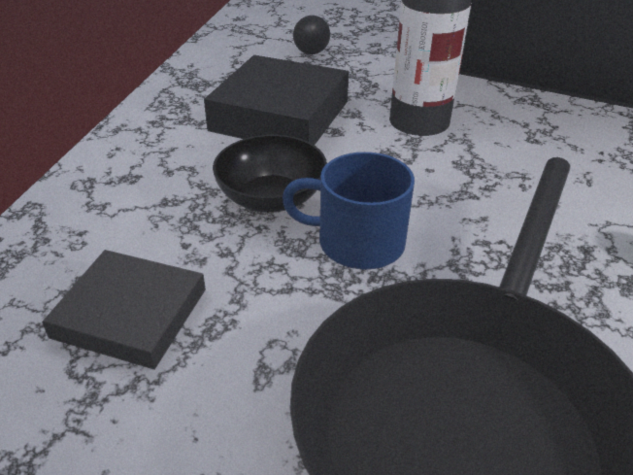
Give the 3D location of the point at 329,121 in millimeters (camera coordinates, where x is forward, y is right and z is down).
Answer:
(781, 16, -145)

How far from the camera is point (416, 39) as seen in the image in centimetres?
69.6

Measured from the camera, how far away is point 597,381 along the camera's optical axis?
0.458 m

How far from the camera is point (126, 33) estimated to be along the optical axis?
2.678 m

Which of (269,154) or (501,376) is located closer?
(501,376)

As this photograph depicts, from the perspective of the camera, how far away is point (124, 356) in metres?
0.488

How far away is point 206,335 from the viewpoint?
1.696 feet

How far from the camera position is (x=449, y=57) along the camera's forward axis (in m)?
0.709

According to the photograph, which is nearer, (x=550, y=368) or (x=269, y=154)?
(x=550, y=368)

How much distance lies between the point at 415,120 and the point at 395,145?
0.127 ft

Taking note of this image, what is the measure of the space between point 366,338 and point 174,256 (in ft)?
0.691

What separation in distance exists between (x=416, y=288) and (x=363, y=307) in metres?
0.048

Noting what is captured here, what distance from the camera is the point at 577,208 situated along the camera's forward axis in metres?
0.660

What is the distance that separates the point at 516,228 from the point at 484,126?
20.2 cm

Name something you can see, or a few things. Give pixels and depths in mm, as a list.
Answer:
- bowl (267, 170): 694 mm
- box (277, 99): 742 mm
- laptop (586, 43): 750 mm

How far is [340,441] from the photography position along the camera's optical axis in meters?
0.440

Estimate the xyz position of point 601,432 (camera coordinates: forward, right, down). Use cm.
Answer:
(44.4, 19.8, 13.6)
